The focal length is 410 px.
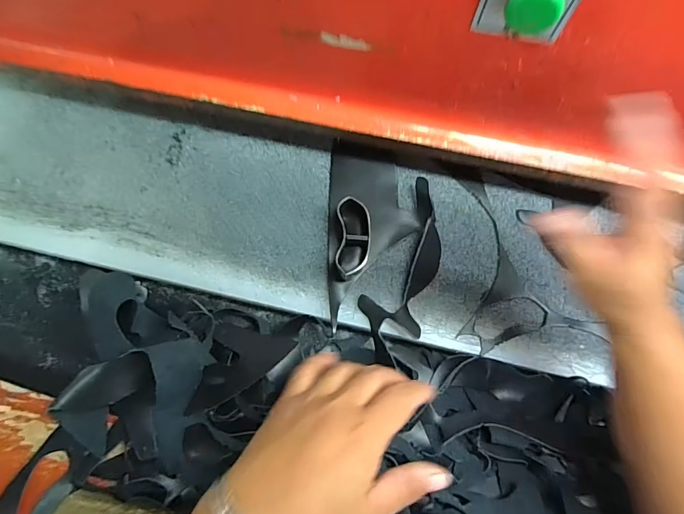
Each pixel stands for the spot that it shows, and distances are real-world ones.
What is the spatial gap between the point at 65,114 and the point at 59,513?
410 mm

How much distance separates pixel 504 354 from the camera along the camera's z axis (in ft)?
1.384

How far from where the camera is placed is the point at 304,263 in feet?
1.462

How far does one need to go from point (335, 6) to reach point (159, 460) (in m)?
0.409

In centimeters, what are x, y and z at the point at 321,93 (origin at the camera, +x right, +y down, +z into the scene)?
(-2.0, -16.3, 40.3)

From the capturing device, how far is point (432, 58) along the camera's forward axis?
0.324 m

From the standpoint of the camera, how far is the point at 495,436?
0.400 metres

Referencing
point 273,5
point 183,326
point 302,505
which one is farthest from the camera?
point 183,326

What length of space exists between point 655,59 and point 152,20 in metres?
0.403

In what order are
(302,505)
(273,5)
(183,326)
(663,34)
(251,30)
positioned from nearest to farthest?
(302,505) → (663,34) → (273,5) → (251,30) → (183,326)

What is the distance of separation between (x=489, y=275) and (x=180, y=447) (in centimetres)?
34.6

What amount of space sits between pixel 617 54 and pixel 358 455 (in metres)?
0.323

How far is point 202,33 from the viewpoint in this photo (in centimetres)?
35.9

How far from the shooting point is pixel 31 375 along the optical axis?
437 millimetres

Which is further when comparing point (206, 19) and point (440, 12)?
point (206, 19)

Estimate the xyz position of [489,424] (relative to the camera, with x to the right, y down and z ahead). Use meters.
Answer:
(0.143, 0.160, 0.403)

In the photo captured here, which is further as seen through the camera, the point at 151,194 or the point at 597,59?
the point at 151,194

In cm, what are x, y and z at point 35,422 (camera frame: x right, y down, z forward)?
(-29.6, 15.8, 41.8)

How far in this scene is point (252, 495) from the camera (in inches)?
8.90

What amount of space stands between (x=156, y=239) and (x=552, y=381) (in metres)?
0.445

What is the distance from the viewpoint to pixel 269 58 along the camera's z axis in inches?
14.84

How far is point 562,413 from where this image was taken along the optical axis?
0.416 metres

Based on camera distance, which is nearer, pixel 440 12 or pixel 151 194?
pixel 440 12
